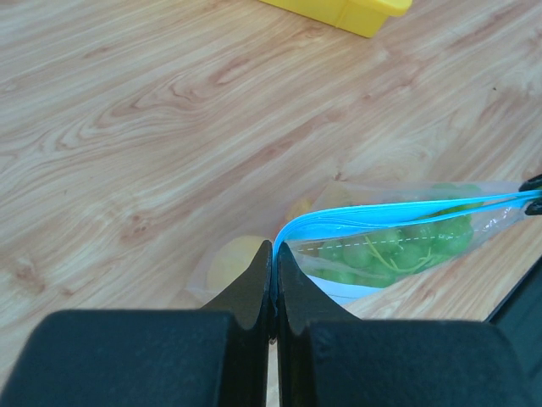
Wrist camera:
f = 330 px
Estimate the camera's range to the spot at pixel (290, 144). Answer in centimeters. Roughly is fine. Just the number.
34
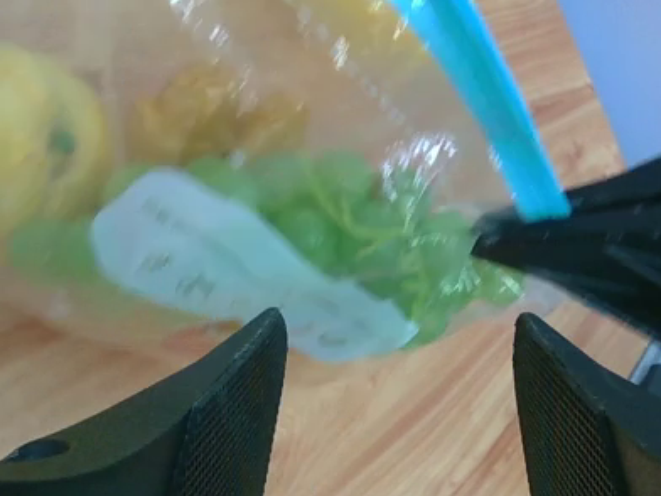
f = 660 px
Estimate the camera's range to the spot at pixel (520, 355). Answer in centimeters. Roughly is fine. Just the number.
14
